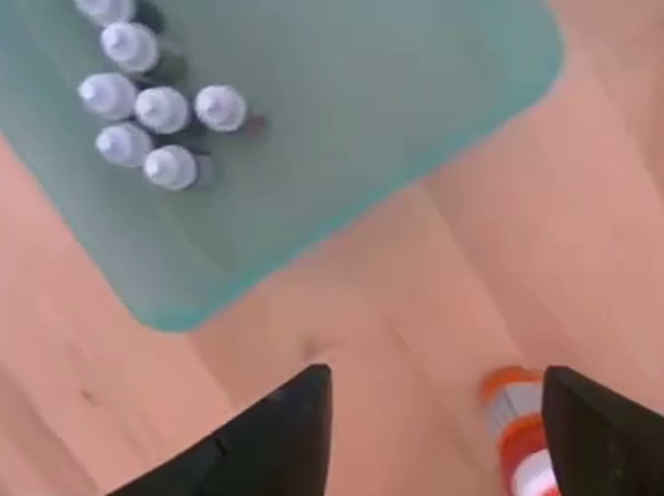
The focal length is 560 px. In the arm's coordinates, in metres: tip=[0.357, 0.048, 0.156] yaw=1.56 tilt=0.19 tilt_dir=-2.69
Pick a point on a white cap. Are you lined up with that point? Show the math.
White cap: pixel (130, 47)
Where the gripper would land: (442, 282)
Offset right in the picture: about -0.123 m
Offset up in the picture: about 0.098 m
Picture right, in the arm's axes = (cos(yaw), sin(yaw)) = (cos(1.56), sin(1.56)) = (0.011, 1.000)
Picture up, in the arm's axes = (-sin(yaw), cos(yaw)) = (-1.000, 0.011)
Move = offset right * picture right + offset up * picture up = -0.123 * (0.011, 1.000) + 0.098 * (-1.000, 0.011) = (-0.099, -0.122) m
New position = tip + move = (0.357, 0.048) + (-0.099, -0.122) = (0.258, -0.074) m
Distance to move = sqrt((-0.099)^2 + (-0.122)^2) = 0.157 m
Lined up (within 0.02 m)? 0.157 >= 0.02, so no
